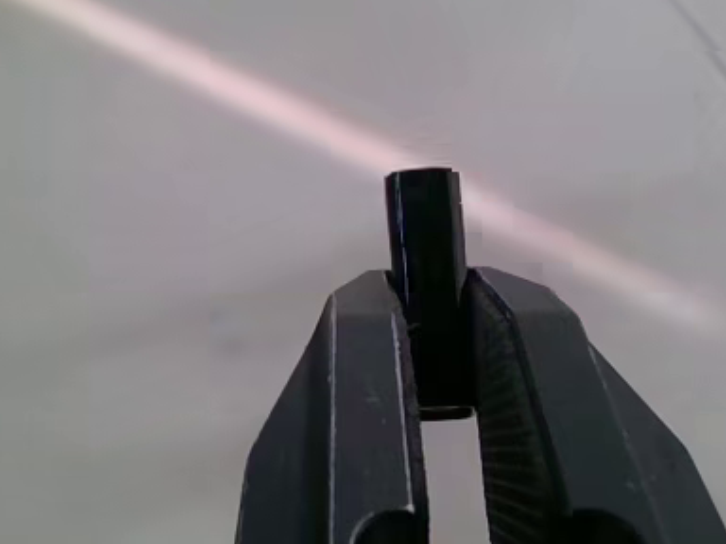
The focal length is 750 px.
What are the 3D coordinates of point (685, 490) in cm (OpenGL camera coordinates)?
(2.7, -1.9, -6.5)

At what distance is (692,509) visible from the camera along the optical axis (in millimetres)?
64

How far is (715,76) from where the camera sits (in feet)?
0.946

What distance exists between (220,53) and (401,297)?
0.159 metres

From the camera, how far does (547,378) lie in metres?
0.070

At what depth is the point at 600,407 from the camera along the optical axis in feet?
0.225

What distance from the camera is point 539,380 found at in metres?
0.070

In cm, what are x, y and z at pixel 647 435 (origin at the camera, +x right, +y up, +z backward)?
(2.5, -1.4, -6.8)

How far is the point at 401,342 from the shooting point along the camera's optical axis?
0.254ft

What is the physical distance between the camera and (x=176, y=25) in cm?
23.3

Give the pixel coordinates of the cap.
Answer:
(426, 252)

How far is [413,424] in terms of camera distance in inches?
2.66
